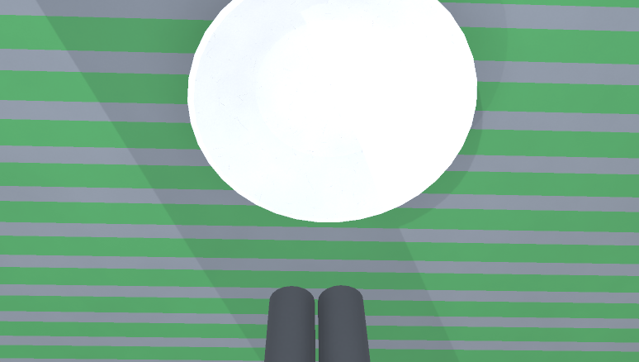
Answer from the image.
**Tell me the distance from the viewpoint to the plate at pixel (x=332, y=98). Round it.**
27 cm

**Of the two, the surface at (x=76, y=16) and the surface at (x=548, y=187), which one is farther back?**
the surface at (x=548, y=187)

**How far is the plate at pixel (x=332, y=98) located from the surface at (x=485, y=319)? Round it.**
22 cm

